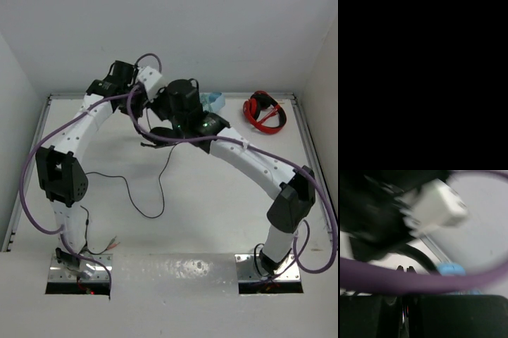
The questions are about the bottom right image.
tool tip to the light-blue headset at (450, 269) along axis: 185 mm
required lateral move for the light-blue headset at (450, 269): right
